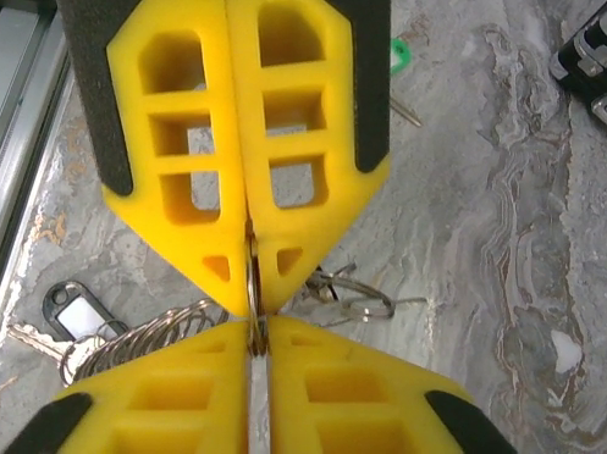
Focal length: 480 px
> If the gripper were to line up with the black case at x=599, y=66, would it shift left or right?
Right.
> tcp to the black case at x=599, y=66 along the approach axis, how far
Measure in centimeters.
22.9 cm.
